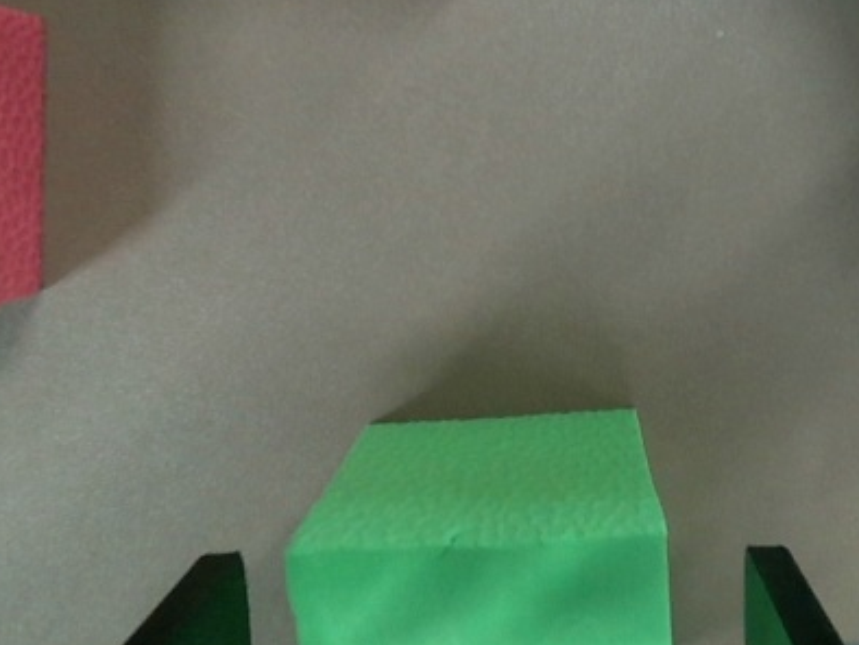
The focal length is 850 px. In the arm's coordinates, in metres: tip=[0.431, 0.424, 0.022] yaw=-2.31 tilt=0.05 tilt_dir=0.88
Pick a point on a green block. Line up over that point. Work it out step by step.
Green block: pixel (478, 602)
Where the gripper would land: (496, 563)
Error right in the picture ~ 0.001 m
Error up in the picture ~ 0.011 m (measured in the arm's xy plane; from this camera angle, the point appears below the landing spot)
Picture right, in the arm's axes = (cos(yaw), sin(yaw)) = (cos(-2.31), sin(-2.31)) = (-0.674, -0.739)
Picture up, in the arm's axes = (-sin(yaw), cos(yaw)) = (0.739, -0.674)
Move = error right * picture right + error up * picture up = 0.001 * (-0.674, -0.739) + 0.011 * (0.739, -0.674) = (0.007, -0.008) m
New position = tip + move = (0.431, 0.424) + (0.007, -0.008) = (0.438, 0.416) m
Length of the move = sqrt(0.007**2 + (-0.008)**2) = 0.011 m
Lined up before the move (within 0.02 m)? 0.011 < 0.02, so yes
